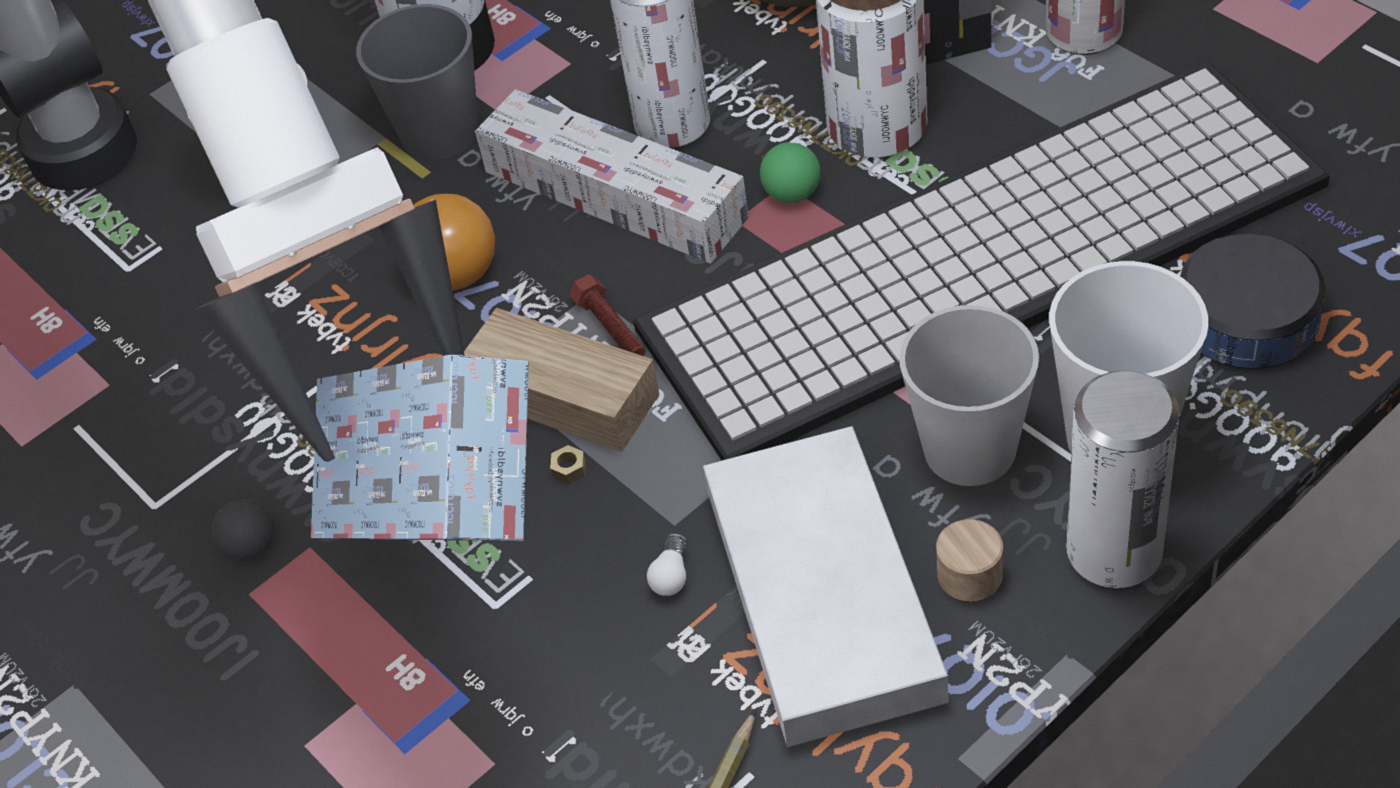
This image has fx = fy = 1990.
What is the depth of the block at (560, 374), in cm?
121.5
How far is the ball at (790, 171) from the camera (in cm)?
129.3
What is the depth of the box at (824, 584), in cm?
110.3
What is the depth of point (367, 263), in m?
1.334
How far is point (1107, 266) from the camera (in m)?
1.116
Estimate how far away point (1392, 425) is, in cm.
207.5
